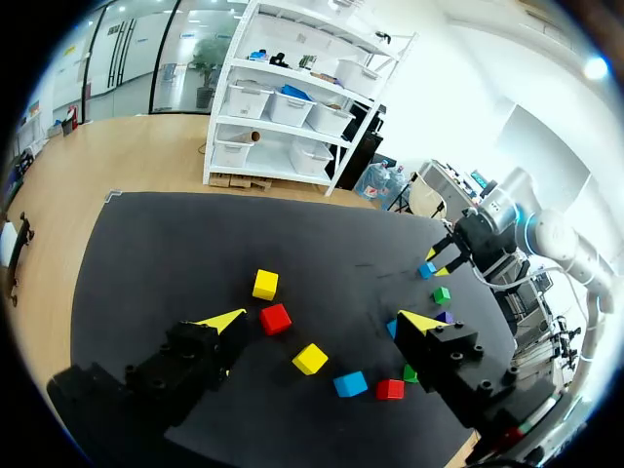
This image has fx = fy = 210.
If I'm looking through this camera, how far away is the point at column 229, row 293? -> about 26.3 cm
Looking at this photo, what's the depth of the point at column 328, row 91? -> about 152.3 cm
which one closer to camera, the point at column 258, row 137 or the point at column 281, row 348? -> the point at column 281, row 348
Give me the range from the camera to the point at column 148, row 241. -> about 24.5 cm
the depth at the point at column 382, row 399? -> about 22.4 cm
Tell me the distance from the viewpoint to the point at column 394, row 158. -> about 260.7 cm
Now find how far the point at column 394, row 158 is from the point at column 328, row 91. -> about 146.8 cm
